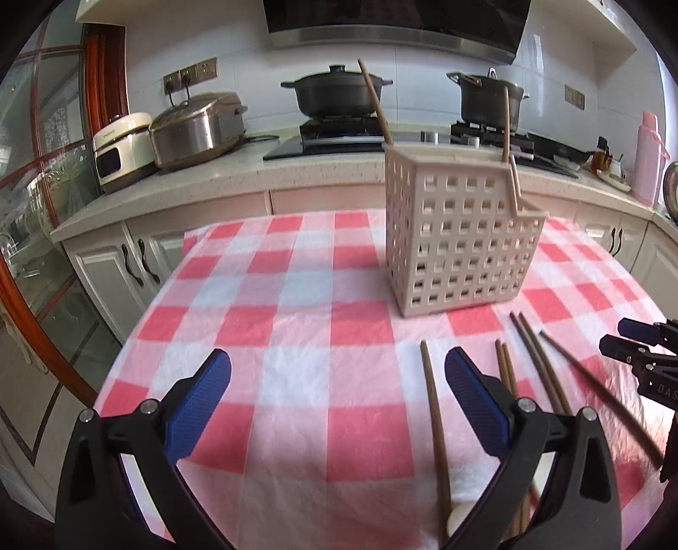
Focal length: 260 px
Estimate depth: the point at (264,381). A rough figure will do.
Answer:
Its depth is about 19 centimetres.
Estimate depth: the point at (338,147). A rough figure will do.
Answer:
Its depth is about 51 centimetres.
Estimate depth: the point at (331,436). A rough figure will do.
Answer:
Its depth is about 16 centimetres.
